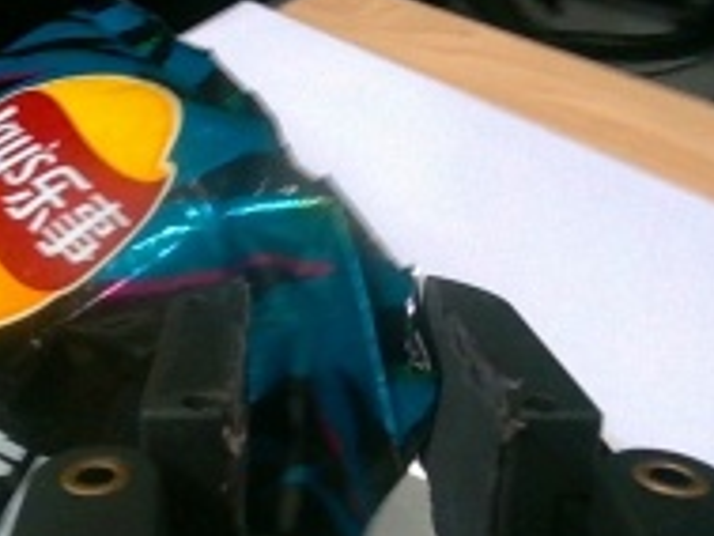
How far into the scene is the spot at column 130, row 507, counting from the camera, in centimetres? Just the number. 6.4
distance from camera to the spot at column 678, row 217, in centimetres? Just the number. 32.0
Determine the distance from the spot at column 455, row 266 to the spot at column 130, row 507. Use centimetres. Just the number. 25.7
